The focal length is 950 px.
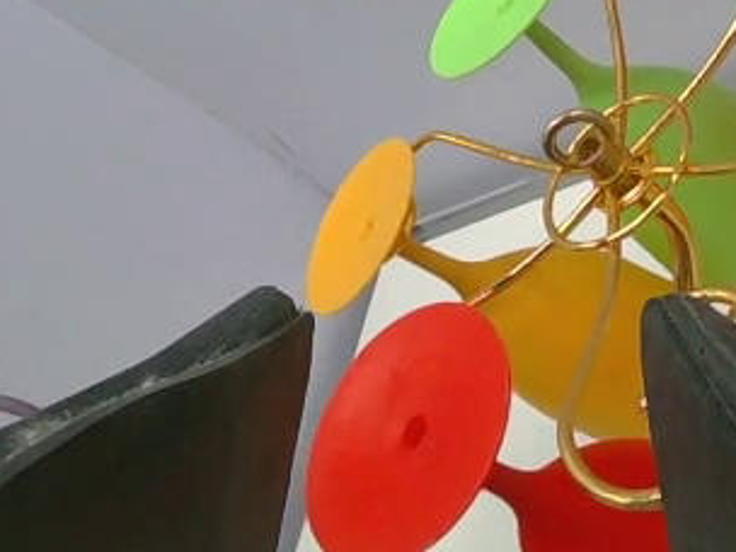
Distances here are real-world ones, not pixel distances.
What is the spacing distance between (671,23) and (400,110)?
27.9 centimetres

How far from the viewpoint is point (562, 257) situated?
395mm

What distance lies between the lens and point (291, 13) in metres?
0.812

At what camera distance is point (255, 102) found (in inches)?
36.92

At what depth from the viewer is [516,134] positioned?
2.892 ft

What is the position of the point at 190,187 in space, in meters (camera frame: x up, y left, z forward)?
(0.088, 0.171, 0.952)

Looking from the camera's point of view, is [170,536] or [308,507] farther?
[308,507]

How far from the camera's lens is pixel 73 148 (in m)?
0.882

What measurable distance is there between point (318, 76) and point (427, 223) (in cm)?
23.9

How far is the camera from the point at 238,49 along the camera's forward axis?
2.869 feet

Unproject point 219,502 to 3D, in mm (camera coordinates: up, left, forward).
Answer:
(-24, 16, 108)

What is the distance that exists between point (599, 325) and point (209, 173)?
0.654 metres

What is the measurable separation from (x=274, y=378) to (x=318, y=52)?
745mm

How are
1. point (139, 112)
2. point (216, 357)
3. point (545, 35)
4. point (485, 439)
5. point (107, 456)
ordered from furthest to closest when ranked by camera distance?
point (139, 112) > point (545, 35) > point (485, 439) > point (216, 357) > point (107, 456)

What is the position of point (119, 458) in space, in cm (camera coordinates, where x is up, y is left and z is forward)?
(-1.6, 2.1, 8.7)

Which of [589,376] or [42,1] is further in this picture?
[42,1]

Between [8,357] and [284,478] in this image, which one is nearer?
[284,478]

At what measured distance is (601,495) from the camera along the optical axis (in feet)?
0.920

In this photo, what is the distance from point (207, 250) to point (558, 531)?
2.303 ft

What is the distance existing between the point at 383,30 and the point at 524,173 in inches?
8.37

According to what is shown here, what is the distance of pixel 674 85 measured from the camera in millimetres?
387

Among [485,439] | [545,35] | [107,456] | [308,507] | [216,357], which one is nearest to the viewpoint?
[107,456]

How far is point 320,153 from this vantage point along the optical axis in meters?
0.993
